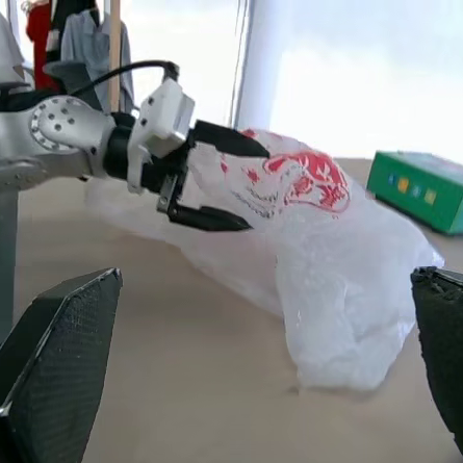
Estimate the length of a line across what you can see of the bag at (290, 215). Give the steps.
Physical size ~ 14.6 cm
Edge pixels: (231, 287), (335, 162)
Size in the image = sqrt((335 - 231)**2 + (287 - 162)**2) = 163 px
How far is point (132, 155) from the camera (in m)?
0.324
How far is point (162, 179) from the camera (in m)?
0.338
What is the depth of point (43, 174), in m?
0.340
